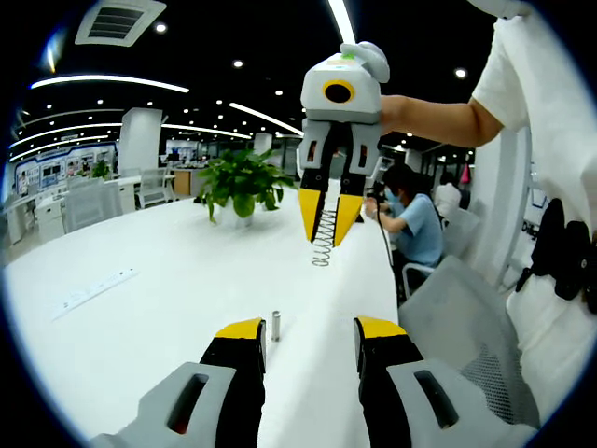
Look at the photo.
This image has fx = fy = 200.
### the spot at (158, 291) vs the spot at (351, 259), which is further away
spot at (351, 259)

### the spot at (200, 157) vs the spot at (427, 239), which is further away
spot at (200, 157)

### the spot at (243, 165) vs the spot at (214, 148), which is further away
spot at (214, 148)

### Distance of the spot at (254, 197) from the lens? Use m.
0.670

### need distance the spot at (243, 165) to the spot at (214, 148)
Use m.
6.153

